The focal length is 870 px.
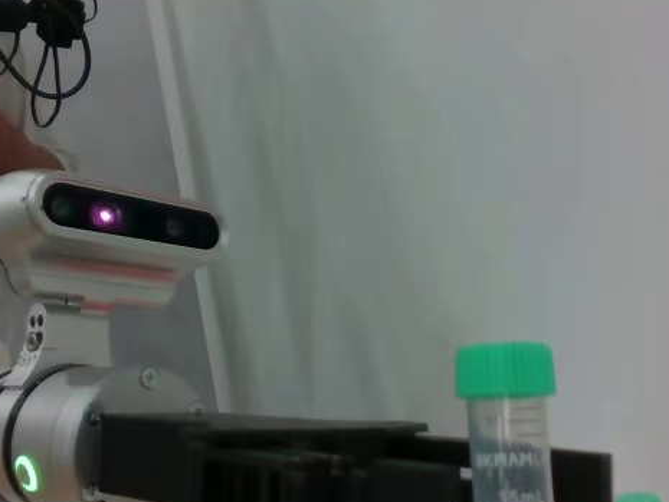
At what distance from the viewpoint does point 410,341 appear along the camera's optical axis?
1.01 m

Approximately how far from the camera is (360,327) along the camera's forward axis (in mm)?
1136

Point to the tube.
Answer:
[504,459]

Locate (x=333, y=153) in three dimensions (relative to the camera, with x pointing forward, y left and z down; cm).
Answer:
(114.1, 0.2, -12.8)

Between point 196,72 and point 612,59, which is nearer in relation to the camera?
point 612,59

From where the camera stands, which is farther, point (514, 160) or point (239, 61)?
point (239, 61)

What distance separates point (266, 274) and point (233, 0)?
0.45 metres

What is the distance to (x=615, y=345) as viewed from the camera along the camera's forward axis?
69.3cm

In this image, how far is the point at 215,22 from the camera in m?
1.51

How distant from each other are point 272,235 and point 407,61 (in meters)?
0.54

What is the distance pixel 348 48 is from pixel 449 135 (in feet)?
0.79

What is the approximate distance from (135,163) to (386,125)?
3.187ft

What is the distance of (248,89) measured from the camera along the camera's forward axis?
1.41m

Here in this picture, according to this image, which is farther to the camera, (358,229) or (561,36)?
(358,229)

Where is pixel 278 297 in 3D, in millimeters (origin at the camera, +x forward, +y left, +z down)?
(1422, 92, 76)

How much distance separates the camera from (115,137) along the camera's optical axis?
5.993ft

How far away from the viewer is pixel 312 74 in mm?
1161

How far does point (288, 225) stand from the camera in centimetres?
133.3
